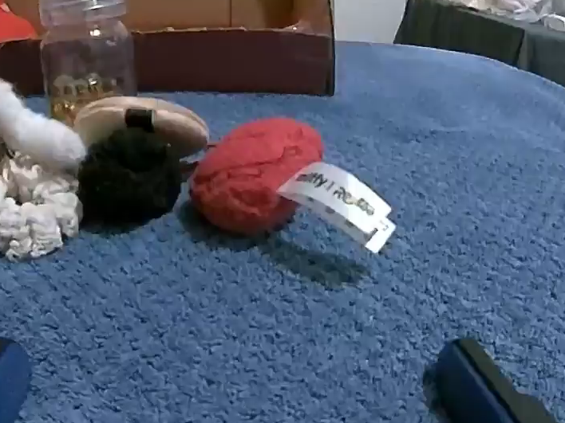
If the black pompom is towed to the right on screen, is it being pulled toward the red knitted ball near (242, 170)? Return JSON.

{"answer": "yes"}

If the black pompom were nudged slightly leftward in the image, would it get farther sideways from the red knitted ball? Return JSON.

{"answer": "yes"}

